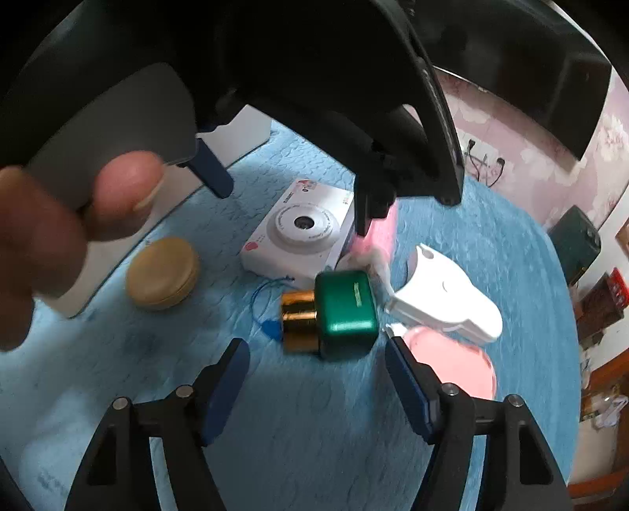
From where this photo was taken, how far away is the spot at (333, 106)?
~2.2 in
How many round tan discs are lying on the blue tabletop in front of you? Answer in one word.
One
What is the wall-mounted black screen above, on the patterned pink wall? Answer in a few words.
Wall sockets with plugged-in cables
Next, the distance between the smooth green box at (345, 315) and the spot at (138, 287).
~4.9 in
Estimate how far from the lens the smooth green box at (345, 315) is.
~4.1 in
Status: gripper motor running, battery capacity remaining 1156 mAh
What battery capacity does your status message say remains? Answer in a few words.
1156 mAh
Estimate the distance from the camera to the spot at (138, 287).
~4.7 in
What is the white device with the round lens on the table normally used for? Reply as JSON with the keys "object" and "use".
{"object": "camera", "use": "taking photos"}
